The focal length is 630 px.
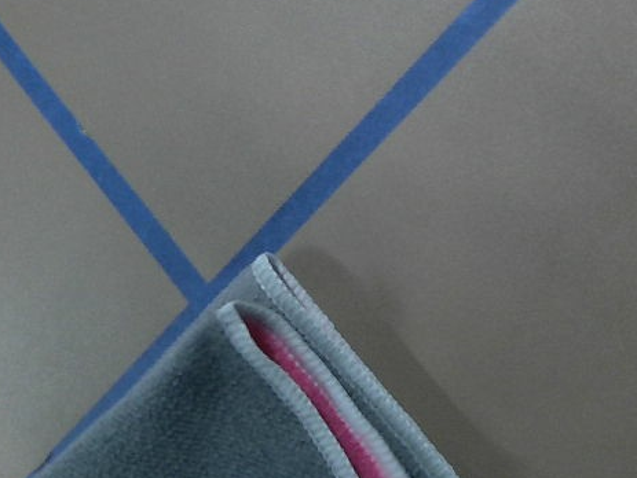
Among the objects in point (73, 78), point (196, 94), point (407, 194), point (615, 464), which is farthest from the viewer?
point (73, 78)

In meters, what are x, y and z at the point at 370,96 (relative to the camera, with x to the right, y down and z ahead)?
(0.016, -0.045, 0.198)

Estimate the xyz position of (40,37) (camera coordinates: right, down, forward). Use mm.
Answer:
(-109, -79, 257)

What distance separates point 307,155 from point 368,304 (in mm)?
52

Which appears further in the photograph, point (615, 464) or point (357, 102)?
point (357, 102)

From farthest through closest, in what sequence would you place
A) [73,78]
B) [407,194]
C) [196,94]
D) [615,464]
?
[73,78], [196,94], [407,194], [615,464]

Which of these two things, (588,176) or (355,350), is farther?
(355,350)

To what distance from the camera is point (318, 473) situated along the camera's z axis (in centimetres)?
17.9

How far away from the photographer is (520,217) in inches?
7.01

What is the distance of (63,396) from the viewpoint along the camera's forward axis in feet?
0.799

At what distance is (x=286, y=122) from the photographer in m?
0.210

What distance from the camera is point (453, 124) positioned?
0.187 metres

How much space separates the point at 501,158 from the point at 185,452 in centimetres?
12.8

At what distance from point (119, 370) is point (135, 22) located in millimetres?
127

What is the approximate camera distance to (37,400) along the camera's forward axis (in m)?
0.248

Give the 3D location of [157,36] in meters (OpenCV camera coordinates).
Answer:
(-0.058, -0.073, 0.234)

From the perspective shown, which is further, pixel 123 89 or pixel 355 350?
pixel 123 89

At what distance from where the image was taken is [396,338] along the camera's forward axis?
191 millimetres

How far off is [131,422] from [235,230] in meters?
0.068

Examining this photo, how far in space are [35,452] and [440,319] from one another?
0.546 feet

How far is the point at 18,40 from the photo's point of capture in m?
0.262

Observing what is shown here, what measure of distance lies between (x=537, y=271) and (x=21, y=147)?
202 millimetres

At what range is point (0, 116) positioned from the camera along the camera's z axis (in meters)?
0.264
